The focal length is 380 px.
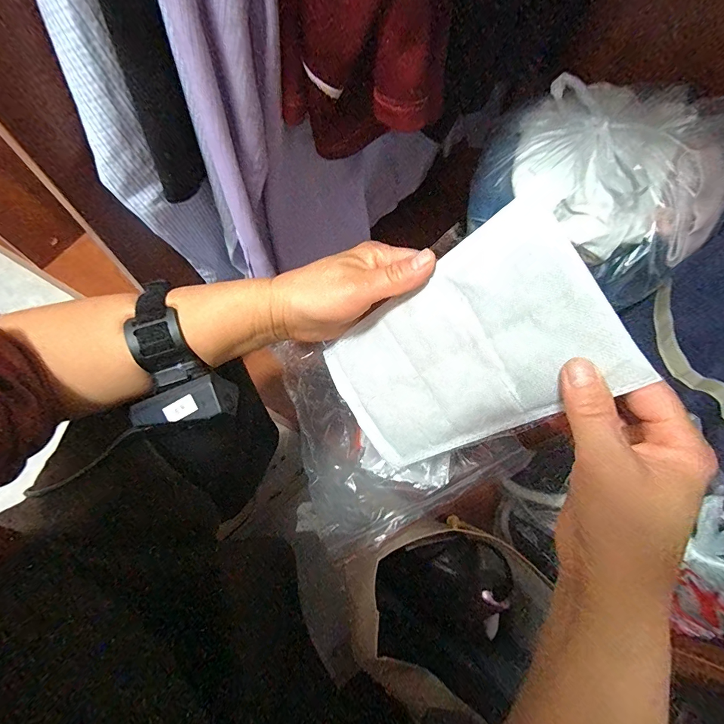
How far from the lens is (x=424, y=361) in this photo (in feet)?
0.869

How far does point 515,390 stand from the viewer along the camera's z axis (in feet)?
0.771

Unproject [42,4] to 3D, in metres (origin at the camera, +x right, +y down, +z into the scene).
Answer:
(-0.178, -0.199, 0.212)

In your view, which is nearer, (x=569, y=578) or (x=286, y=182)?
(x=569, y=578)

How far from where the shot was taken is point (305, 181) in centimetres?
38.9

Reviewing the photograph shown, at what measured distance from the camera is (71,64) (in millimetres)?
233

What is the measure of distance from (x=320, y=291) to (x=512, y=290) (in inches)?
4.45

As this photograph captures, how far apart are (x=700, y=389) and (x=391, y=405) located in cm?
40.8

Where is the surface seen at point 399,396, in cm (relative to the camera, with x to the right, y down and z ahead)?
(2.8, 2.6, 28.3)

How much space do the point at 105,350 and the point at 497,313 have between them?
0.253 metres

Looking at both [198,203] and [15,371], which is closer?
[15,371]

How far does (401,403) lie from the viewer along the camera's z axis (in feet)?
0.931

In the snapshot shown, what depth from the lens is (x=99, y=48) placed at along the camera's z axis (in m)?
0.231

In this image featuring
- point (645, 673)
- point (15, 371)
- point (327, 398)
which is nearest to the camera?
point (645, 673)

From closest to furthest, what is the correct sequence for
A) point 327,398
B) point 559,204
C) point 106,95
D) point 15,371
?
point 15,371 → point 106,95 → point 559,204 → point 327,398

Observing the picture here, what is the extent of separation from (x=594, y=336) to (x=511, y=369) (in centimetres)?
5.0

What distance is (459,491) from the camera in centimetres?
52.8

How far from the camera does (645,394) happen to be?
0.192m

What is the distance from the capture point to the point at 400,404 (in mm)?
284

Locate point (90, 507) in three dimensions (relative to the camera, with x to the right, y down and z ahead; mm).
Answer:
(-239, 128, 336)

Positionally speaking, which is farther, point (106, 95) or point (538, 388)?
point (106, 95)

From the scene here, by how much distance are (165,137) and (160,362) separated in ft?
0.577

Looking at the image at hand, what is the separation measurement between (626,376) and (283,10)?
30.3 cm
